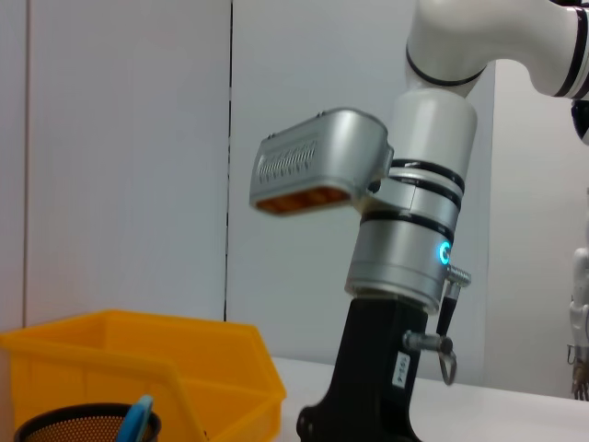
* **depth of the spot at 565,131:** 2.16 m.
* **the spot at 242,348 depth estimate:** 0.54 m.
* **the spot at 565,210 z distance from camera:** 2.15 m.
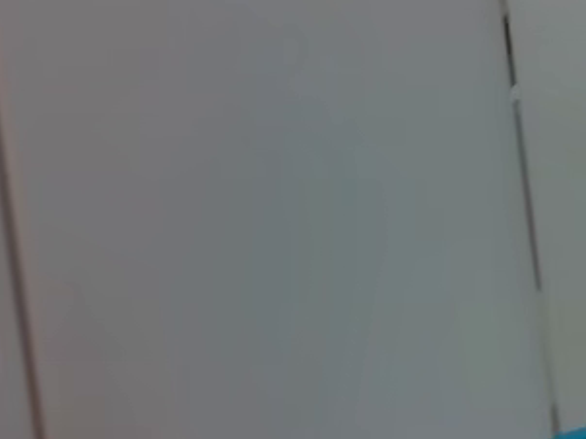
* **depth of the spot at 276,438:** 0.52 m.
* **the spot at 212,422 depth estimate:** 0.49 m.
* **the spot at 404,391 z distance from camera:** 0.61 m.
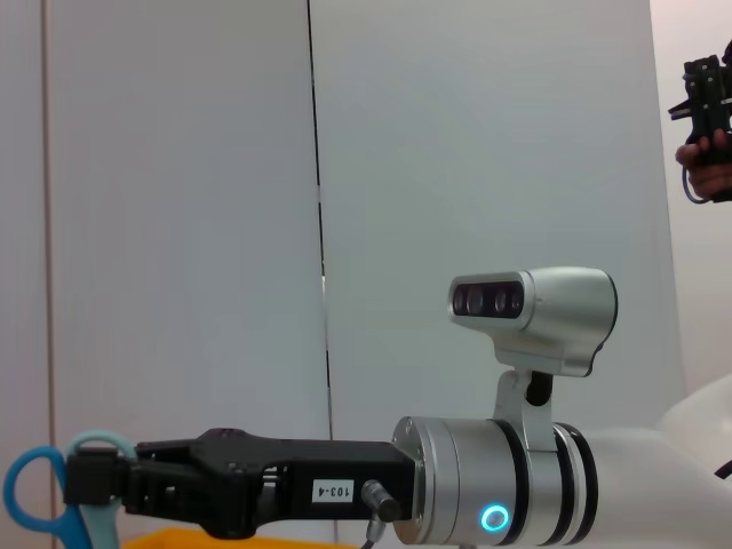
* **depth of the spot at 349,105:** 0.87 m.
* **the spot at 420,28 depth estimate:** 0.84 m.
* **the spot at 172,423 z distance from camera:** 0.62 m.
